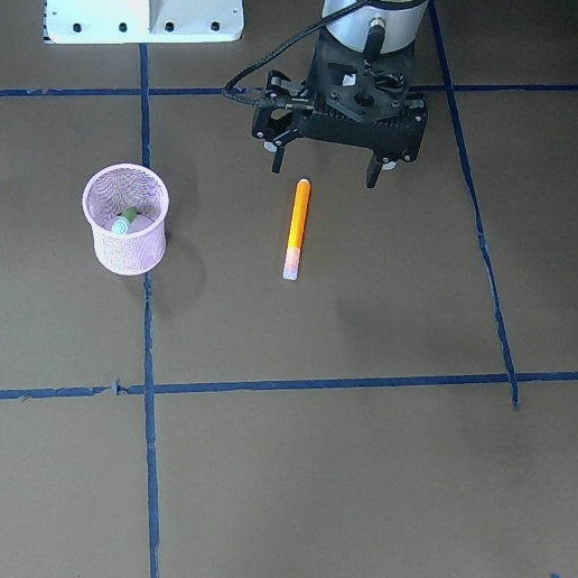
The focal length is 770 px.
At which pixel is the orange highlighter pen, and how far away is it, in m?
(301, 206), 0.927 m
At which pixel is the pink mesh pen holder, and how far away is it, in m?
(127, 204), 0.901 m
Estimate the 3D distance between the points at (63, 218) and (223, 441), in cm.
32.5
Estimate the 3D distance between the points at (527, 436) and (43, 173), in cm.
63.1
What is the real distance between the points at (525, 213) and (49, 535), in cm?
67.1
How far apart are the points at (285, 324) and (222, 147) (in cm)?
24.7
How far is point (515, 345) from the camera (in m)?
0.878
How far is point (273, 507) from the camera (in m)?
0.788
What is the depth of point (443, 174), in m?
0.966
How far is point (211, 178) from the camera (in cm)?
94.8
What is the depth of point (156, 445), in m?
0.811
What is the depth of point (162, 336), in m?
0.861
